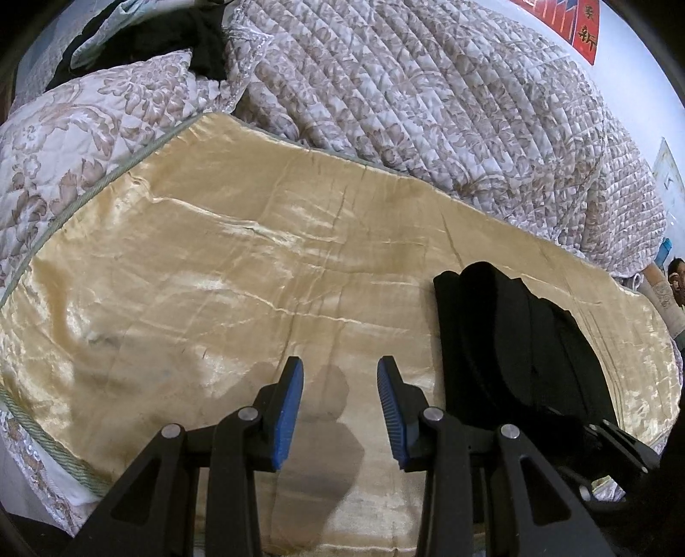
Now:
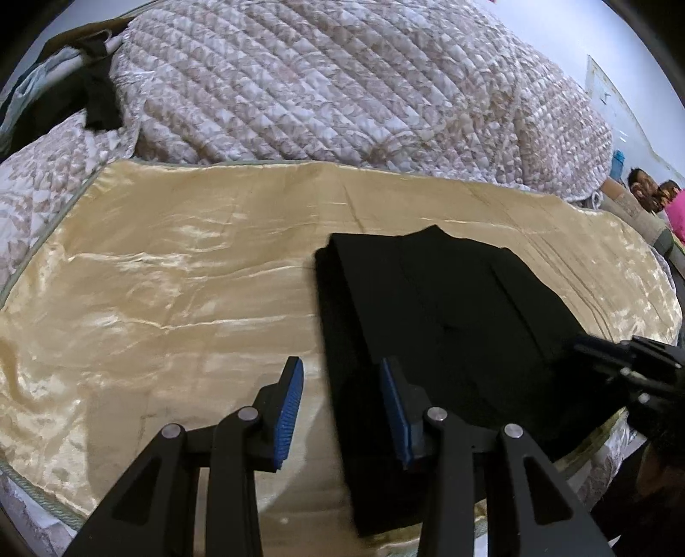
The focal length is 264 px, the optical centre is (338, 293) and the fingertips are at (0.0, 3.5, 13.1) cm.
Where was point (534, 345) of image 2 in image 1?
[582, 402]
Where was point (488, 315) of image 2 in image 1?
[554, 369]
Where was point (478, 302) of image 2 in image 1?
[548, 357]
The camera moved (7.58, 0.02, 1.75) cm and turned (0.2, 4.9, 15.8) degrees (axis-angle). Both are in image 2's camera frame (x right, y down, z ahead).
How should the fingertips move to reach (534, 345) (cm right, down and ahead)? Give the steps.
Match in image 1: (582, 402)
Lens distortion: too large to triangulate
Depth by eye ≈ 13.8 cm
Right of the camera ≈ 13.1 cm
Down from the camera ≈ 3.5 cm
From the fingertips = (right, down, depth) − fingertips = (13.1, 3.5, 13.8) − (0.0, 3.5, 13.1) = (13.1, 0.0, 0.7) cm
Would closing now pinch that exact spot? no
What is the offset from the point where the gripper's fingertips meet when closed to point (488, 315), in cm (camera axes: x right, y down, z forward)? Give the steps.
Match in image 1: (554, 369)
Lens distortion: too large to triangulate
Depth by eye ≈ 15.5 cm
Right of the camera ≈ 10.0 cm
Down from the camera ≈ 1.5 cm
From the fingertips = (right, down, depth) − fingertips = (10.0, 1.5, 15.5) − (0.0, 3.5, 13.1) = (10.0, -2.0, 2.4) cm
Would closing now pinch that exact spot? no
